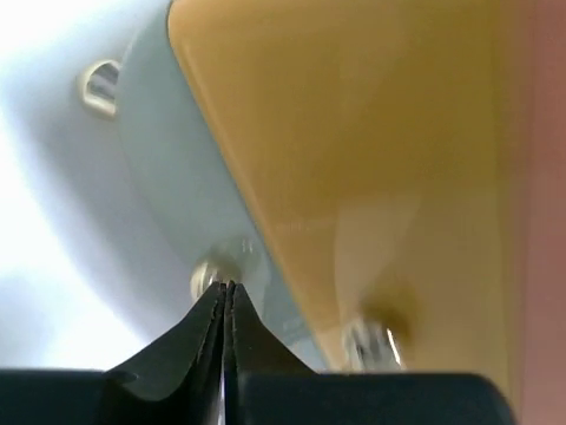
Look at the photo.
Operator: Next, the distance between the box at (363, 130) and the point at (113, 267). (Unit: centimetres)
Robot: about 16.3cm
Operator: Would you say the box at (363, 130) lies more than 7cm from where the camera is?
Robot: yes
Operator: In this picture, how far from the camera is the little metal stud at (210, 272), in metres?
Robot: about 0.201m
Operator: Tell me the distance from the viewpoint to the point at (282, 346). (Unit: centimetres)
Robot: about 9.2cm
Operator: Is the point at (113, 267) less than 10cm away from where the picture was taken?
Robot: no
